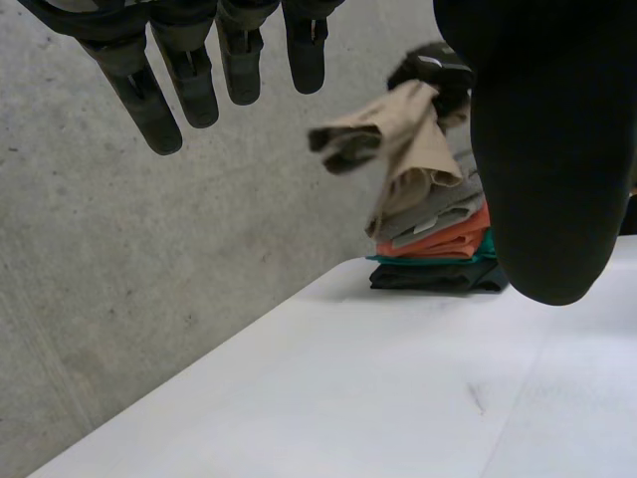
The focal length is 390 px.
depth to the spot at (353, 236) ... 41.4 inches
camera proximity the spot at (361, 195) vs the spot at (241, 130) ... the spot at (241, 130)
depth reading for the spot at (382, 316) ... 24.3 inches
